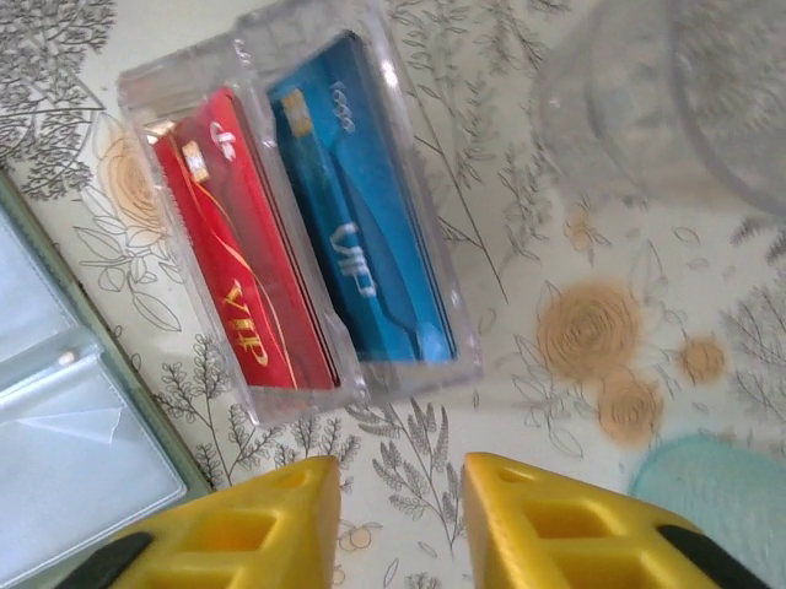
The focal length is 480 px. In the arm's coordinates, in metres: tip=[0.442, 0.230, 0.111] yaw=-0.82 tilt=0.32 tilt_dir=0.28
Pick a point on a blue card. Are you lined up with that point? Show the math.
Blue card: pixel (362, 239)
Where the gripper would land: (377, 399)
Gap right in the picture: about -0.002 m
Gap up in the picture: about 0.044 m
Picture right, in the arm's axes = (cos(yaw), sin(yaw)) = (cos(-0.82), sin(-0.82)) = (0.682, -0.731)
Picture up, in the arm's axes = (-sin(yaw), cos(yaw)) = (0.731, 0.682)
Move = gap right * picture right + gap up * picture up = -0.002 * (0.682, -0.731) + 0.044 * (0.731, 0.682) = (0.031, 0.031) m
Goal = tip + move = (0.442, 0.230) + (0.031, 0.031) = (0.473, 0.261) m
Length of the move = sqrt(0.031^2 + 0.031^2) = 0.044 m
Lined up (within 0.02 m)? 0.044 >= 0.02, so no
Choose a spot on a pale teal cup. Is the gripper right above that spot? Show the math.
Pale teal cup: pixel (719, 502)
Where the gripper would land: (377, 399)
Gap right in the picture: about 0.121 m
Gap up in the picture: about -0.050 m
Picture right, in the arm's axes = (cos(yaw), sin(yaw)) = (cos(-0.82), sin(-0.82)) = (0.682, -0.731)
Picture up, in the arm's axes = (-sin(yaw), cos(yaw)) = (0.731, 0.682)
Move = gap right * picture right + gap up * picture up = 0.121 * (0.682, -0.731) + (-0.050) * (0.731, 0.682) = (0.046, -0.123) m
Goal = tip + move = (0.442, 0.230) + (0.046, -0.123) = (0.488, 0.107) m
Length of the move = sqrt(0.046^2 + (-0.123)^2) = 0.131 m
Lined up (within 0.02 m)? 0.131 >= 0.02, so no
